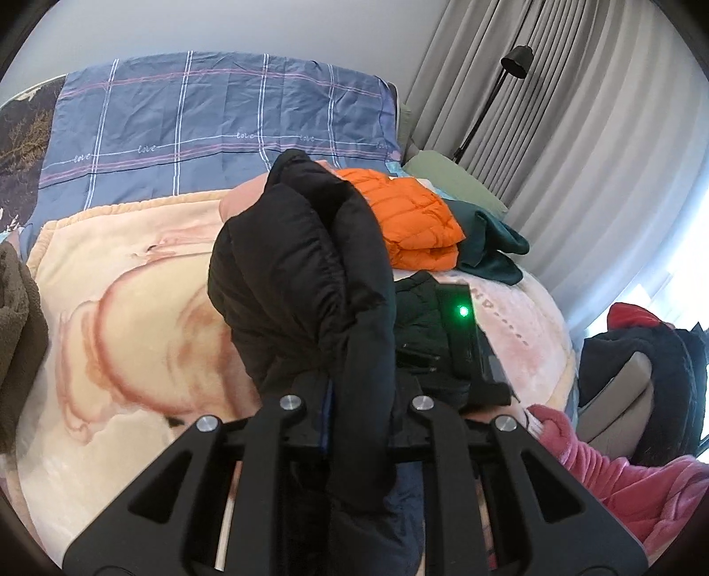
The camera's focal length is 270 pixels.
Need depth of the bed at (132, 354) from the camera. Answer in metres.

~0.24 m.

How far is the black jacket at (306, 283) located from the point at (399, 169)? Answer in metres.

~1.24 m.

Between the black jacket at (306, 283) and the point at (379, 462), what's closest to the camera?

The point at (379, 462).

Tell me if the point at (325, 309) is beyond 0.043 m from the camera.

Yep.

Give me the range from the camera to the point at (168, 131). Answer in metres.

~0.65 m.

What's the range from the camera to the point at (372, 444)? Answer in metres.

~0.07 m.

